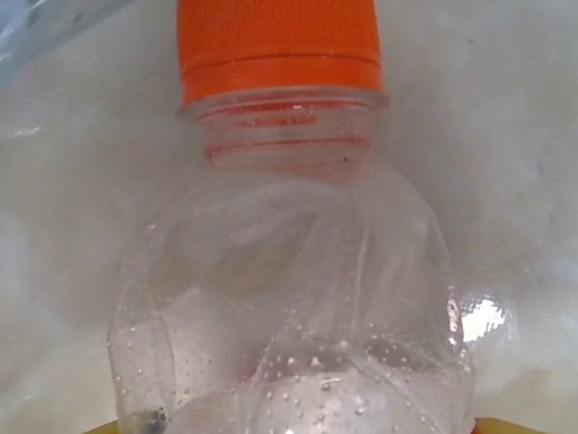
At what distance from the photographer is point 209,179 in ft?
0.23

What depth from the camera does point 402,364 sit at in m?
0.06

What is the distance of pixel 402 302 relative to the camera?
0.220 feet

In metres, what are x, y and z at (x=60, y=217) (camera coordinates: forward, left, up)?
(0.112, 0.049, 0.000)

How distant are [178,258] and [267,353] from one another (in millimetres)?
17

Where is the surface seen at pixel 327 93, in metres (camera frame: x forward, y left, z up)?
(0.071, -0.005, 0.017)

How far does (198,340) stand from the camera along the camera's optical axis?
62mm

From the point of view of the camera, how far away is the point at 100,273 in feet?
0.38

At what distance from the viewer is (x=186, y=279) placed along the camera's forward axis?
65 millimetres

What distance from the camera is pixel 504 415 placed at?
0.12m

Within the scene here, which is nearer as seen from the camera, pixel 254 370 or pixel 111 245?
pixel 254 370

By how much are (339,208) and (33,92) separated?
0.07m

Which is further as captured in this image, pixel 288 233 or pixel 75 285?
pixel 75 285

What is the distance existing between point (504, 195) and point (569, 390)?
52mm

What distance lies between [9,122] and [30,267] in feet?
0.10

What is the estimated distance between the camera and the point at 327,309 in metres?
0.06
